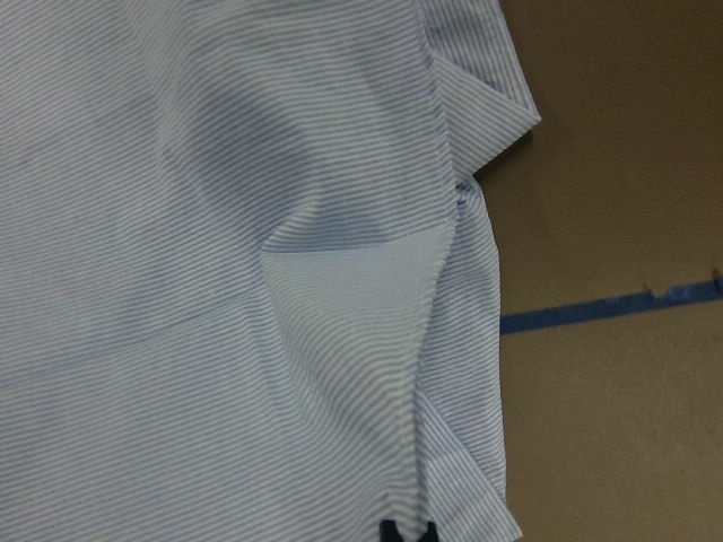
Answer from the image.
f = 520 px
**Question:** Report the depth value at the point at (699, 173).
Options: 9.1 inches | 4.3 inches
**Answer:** 9.1 inches

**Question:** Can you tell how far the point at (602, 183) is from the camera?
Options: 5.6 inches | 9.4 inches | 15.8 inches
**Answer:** 9.4 inches

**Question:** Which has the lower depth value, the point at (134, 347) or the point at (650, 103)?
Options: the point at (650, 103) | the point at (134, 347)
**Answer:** the point at (650, 103)

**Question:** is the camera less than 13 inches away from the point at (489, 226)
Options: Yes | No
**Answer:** Yes

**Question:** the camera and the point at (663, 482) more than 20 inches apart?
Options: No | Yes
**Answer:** No

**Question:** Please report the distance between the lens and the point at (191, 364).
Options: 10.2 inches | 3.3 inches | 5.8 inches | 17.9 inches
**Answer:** 10.2 inches

